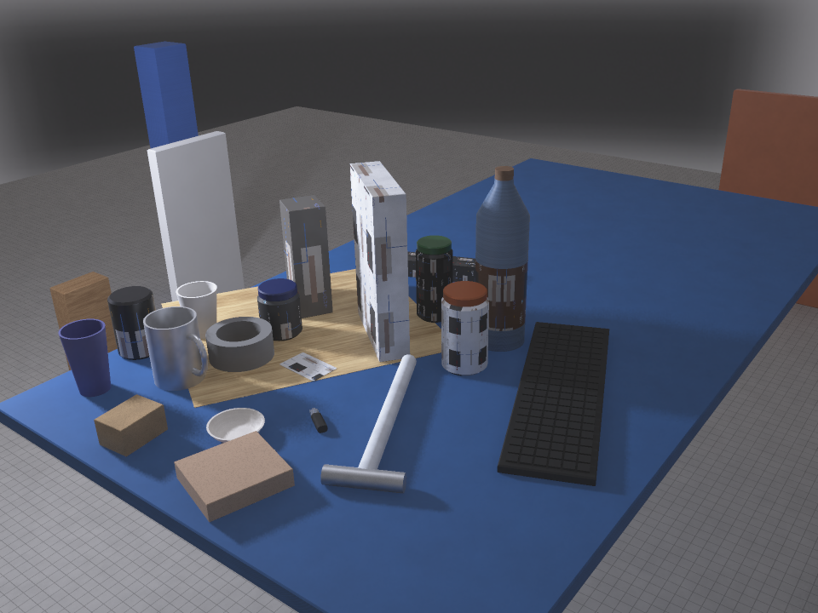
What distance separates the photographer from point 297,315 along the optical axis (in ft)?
4.73

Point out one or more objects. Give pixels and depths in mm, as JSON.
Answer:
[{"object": "mug", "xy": [175, 348], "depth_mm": 1273}, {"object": "can", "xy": [130, 320], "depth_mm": 1362}]

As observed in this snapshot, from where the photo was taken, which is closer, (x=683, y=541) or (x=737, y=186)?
(x=683, y=541)

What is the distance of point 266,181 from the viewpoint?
543.4cm

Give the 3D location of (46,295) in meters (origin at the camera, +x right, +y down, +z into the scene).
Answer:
(-1.725, -0.051, 3.865)

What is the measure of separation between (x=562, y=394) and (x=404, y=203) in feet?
1.25

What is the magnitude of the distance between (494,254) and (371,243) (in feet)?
0.66

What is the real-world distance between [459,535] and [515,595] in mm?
112

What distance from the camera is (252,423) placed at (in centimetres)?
120.6

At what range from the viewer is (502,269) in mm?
1329

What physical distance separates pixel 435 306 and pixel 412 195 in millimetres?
3694

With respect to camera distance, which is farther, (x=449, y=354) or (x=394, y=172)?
(x=394, y=172)

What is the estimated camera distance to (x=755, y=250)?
1.78m

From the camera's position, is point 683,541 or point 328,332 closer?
point 328,332

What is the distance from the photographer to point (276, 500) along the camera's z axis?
105.6cm

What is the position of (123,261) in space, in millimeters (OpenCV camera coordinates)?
(-1488, -233, 4226)

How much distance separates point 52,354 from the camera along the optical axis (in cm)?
334.1

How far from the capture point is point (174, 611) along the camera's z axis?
2.09 metres
